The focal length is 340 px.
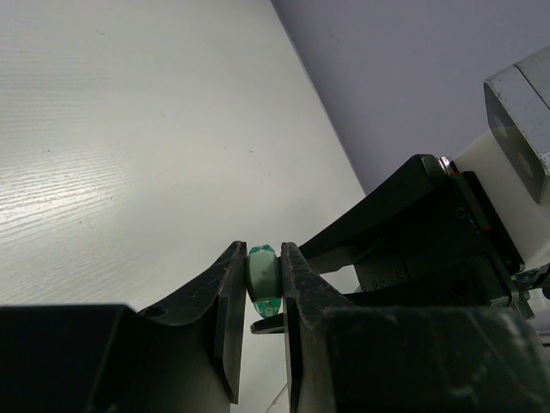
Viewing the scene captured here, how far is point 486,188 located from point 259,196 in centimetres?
34.7

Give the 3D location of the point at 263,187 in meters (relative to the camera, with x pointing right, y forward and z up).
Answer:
(-0.020, 0.486, 0.035)

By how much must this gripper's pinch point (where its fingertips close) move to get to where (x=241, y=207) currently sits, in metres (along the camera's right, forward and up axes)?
(-0.041, 0.286, 0.021)

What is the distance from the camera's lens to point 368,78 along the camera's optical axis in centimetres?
73.0

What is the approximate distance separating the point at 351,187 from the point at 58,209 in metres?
0.541

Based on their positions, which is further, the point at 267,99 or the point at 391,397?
the point at 267,99

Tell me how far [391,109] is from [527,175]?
66.1 centimetres

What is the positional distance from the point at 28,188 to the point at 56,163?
0.106 feet

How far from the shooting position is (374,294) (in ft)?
0.531

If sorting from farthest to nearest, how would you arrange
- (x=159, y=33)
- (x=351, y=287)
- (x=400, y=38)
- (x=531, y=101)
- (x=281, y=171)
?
1. (x=400, y=38)
2. (x=351, y=287)
3. (x=281, y=171)
4. (x=159, y=33)
5. (x=531, y=101)

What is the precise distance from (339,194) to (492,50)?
1.233 feet

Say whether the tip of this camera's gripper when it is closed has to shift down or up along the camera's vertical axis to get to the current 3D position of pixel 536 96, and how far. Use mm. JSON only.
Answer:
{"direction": "up", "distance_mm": 51}

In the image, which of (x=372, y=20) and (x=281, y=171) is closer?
(x=281, y=171)

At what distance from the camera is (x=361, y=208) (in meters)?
0.172

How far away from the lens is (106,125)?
333 millimetres

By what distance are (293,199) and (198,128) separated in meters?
0.183

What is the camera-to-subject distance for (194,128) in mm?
423

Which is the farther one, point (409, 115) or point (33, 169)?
point (409, 115)

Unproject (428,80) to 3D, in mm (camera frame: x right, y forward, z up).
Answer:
(303, 670, 262)

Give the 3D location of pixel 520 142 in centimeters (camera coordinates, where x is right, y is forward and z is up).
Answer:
(7.8, 10.7, 2.2)

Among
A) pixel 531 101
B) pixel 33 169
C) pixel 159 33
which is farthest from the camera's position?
pixel 159 33

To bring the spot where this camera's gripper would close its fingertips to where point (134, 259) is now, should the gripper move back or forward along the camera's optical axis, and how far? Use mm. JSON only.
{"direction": "forward", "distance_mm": 159}

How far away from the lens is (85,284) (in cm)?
27.1

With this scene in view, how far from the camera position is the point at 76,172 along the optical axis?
29.6cm

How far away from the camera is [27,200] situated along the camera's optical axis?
26.1 cm

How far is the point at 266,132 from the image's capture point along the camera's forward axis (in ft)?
1.769

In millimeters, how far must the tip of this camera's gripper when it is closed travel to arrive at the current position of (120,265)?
202
